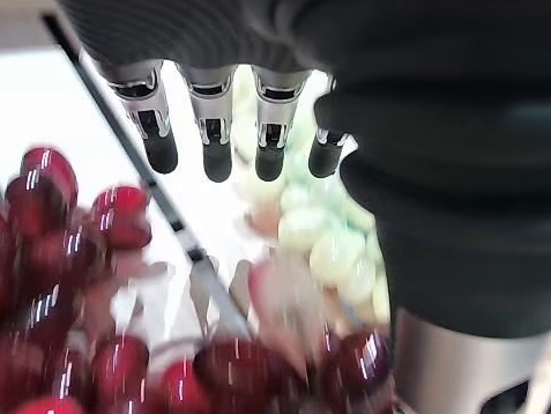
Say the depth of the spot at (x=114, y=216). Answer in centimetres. Approx. 15.7 cm.
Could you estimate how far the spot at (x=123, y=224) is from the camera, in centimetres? Approx. 15.7 cm.
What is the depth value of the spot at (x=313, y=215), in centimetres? Approx. 19.1 cm.
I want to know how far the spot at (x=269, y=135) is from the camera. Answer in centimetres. Approx. 14.5 cm.
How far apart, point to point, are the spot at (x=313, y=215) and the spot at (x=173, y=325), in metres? Approx. 0.089 m.
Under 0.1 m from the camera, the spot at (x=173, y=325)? No.
